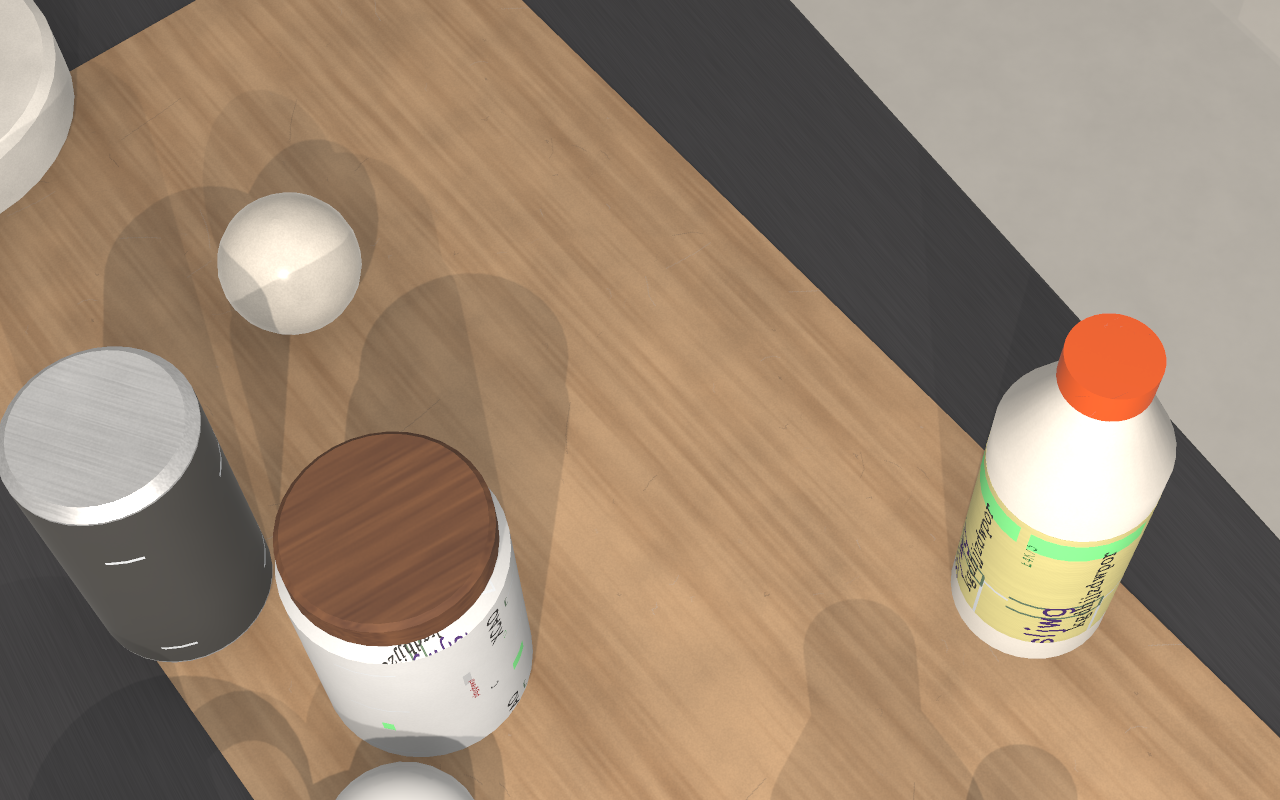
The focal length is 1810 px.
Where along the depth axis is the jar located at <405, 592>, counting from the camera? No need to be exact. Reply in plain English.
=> In this image, the depth of the jar located at <405, 592> is roughly 56 cm.
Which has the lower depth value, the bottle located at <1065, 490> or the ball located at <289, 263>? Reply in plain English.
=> Of the bottle located at <1065, 490> and the ball located at <289, 263>, the one in front from the camera's view is the bottle.
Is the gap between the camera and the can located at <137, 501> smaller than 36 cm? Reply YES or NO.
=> NO.
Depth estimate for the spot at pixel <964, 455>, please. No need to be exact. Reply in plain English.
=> The photo places the spot at pixel <964, 455> at a depth of 71 cm.
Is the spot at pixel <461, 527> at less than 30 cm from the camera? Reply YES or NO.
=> NO.
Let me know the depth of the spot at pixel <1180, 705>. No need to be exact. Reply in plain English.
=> Along the camera's viewing axis, the spot at pixel <1180, 705> is 65 cm out.
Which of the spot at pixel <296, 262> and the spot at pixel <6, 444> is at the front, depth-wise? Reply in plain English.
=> The nearer to the camera, of the spot at pixel <296, 262> and the spot at pixel <6, 444>, is the spot at pixel <6, 444>.
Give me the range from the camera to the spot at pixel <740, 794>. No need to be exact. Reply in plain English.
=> The camera is separated from the spot at pixel <740, 794> by 64 cm.
